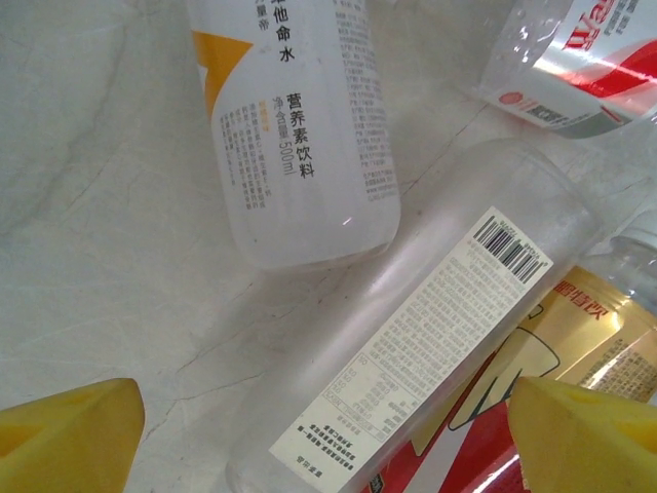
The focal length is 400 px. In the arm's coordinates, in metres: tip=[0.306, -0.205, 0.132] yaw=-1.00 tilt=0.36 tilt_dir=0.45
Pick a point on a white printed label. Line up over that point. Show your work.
White printed label: pixel (496, 264)
Going straight down, the gripper lands at: (318, 328)
Gap right in the image ~ 0.065 m
Gap up in the image ~ 0.023 m
Image right, in the arm's axes = (cos(yaw), sin(yaw)) = (cos(-1.00), sin(-1.00)) = (0.540, -0.841)
Image up, in the arm's axes = (-sin(yaw), cos(yaw)) = (0.841, 0.540)
Move = gap right * image right + gap up * image up = 0.065 * (0.540, -0.841) + 0.023 * (0.841, 0.540) = (0.054, -0.042) m
Goal = tip + move = (0.306, -0.205) + (0.054, -0.042) = (0.360, -0.247) m
Distance to move = sqrt(0.054**2 + (-0.042)**2) = 0.068 m
Lined up to begin with (within 0.02 m)? 0.068 >= 0.02, so no
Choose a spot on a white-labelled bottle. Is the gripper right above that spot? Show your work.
White-labelled bottle: pixel (569, 66)
Going straight down, the gripper lands at: (318, 328)
Gap right in the image ~ 0.088 m
Gap up in the image ~ 0.093 m
Image right, in the arm's axes = (cos(yaw), sin(yaw)) = (cos(-1.00), sin(-1.00)) = (0.540, -0.841)
Image up, in the arm's axes = (-sin(yaw), cos(yaw)) = (0.841, 0.540)
Move = gap right * image right + gap up * image up = 0.088 * (0.540, -0.841) + 0.093 * (0.841, 0.540) = (0.126, -0.024) m
Goal = tip + move = (0.306, -0.205) + (0.126, -0.024) = (0.432, -0.229) m
Distance to move = sqrt(0.126**2 + (-0.024)**2) = 0.128 m
Lined up (within 0.02 m)? 0.128 >= 0.02, so no
